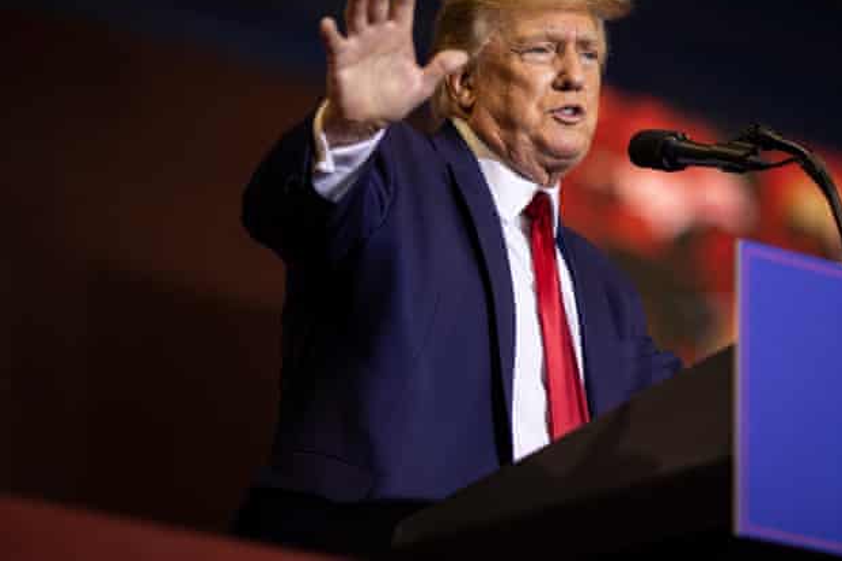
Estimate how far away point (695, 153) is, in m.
6.71
